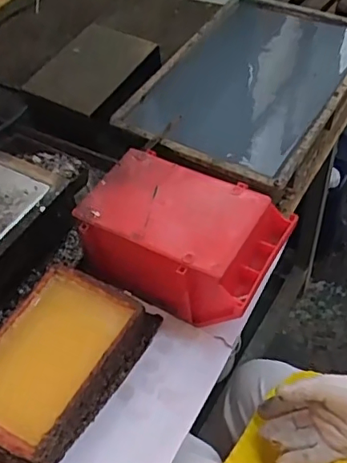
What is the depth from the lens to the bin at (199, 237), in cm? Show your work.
Opposite edges: (90, 191), (260, 284)
Actual size across the line of sight ~ 24.2 cm
Size in pixels = sqrt((260 - 90)**2 + (284 - 191)**2) = 194 px
Focal length ~ 550 px
Distance = focal length * actual size / size in pixels = 550 * 24.2 / 194 = 68.6 cm
